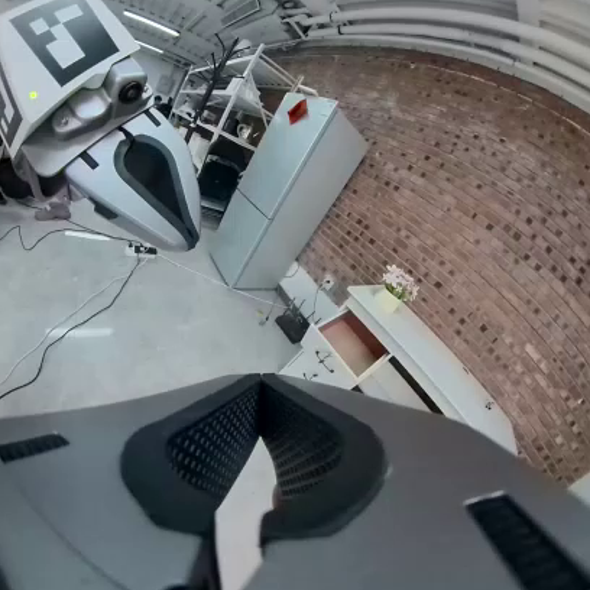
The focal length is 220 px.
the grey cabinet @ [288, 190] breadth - 722mm.
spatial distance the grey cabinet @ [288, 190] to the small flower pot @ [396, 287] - 879mm.
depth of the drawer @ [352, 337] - 1074mm.
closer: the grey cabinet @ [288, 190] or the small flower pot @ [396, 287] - The small flower pot.
